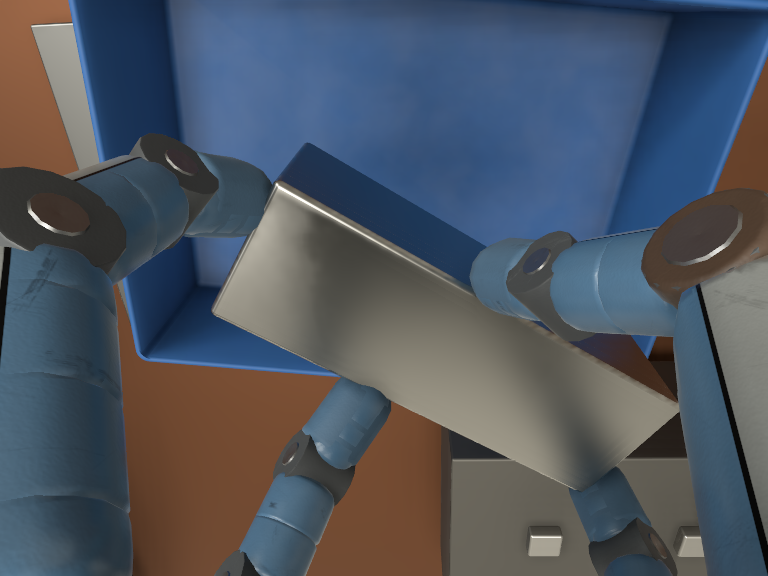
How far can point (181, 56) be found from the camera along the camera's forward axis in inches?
13.86

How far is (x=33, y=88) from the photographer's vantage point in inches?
14.59

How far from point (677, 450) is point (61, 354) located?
39.0cm

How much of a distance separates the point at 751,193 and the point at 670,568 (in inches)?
5.49

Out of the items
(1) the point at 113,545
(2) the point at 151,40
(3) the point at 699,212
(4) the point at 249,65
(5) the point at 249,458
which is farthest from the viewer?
(5) the point at 249,458

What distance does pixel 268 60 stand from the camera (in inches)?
13.83

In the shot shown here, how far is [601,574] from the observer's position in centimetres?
16.9

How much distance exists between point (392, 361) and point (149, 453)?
484 millimetres

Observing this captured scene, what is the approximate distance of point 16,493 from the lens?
5.2cm

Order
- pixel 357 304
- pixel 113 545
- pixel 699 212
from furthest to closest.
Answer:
1. pixel 357 304
2. pixel 699 212
3. pixel 113 545

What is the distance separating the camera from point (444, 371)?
0.164 meters

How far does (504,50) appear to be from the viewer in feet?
1.125

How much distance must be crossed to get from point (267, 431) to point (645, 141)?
42.7cm

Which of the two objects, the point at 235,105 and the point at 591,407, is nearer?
the point at 591,407

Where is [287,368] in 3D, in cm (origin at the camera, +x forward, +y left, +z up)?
(34.7, 6.6, -5.5)

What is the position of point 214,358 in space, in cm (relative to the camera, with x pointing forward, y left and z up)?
(35.0, 11.7, -4.9)

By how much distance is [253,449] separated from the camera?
53.6 centimetres

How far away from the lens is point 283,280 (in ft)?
0.493

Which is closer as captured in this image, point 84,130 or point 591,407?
point 591,407

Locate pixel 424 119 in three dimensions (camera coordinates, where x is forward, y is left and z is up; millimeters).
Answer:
(366, -29, 121)

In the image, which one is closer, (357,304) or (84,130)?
(357,304)

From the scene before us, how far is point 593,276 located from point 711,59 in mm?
262

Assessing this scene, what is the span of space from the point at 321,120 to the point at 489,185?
13.4 cm
